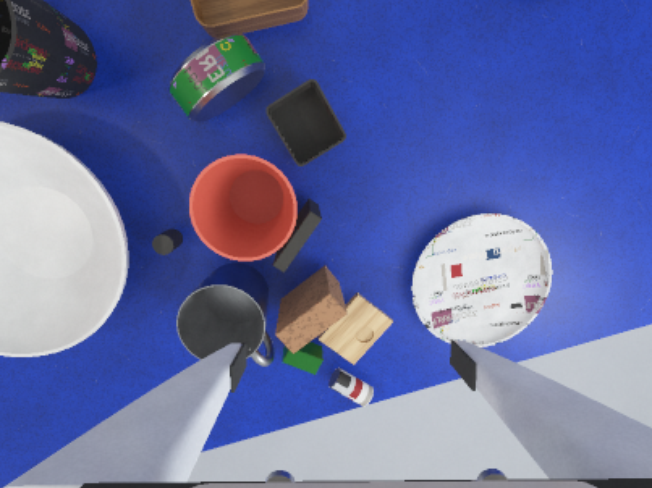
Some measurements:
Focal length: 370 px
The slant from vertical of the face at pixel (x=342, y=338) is 90 degrees.
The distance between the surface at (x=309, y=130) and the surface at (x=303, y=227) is 12.7 centimeters.
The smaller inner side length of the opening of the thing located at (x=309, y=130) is 5.2 centimeters.
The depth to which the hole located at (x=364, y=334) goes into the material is 0.5 centimeters.
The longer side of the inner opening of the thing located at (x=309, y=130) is 6.1 centimeters.
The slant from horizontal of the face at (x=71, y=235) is 0 degrees.
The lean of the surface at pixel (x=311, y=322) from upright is 89 degrees.
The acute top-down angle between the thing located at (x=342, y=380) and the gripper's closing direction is 34 degrees.
